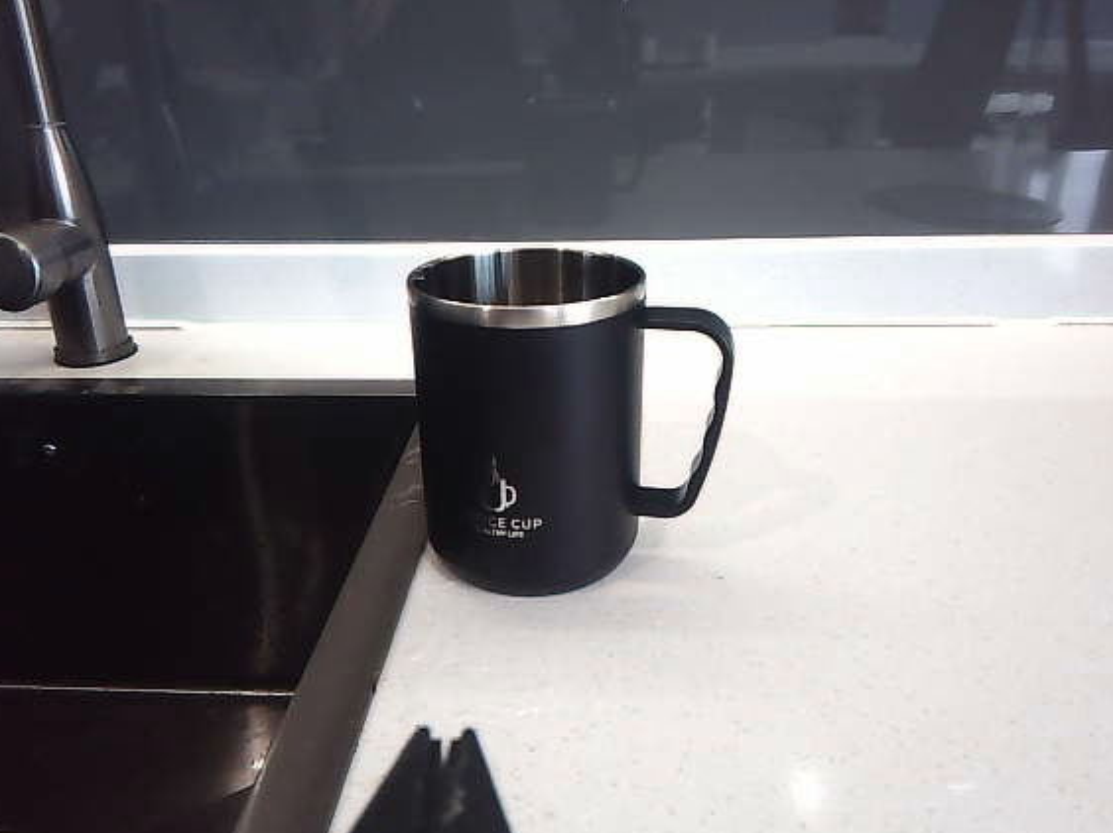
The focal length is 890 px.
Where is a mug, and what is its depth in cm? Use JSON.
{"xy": [526, 424], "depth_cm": 29.2}
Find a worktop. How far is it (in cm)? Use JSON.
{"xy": [838, 621], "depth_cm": 30.7}
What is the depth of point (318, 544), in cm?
52.4
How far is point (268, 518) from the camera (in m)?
0.519
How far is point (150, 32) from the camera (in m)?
0.569
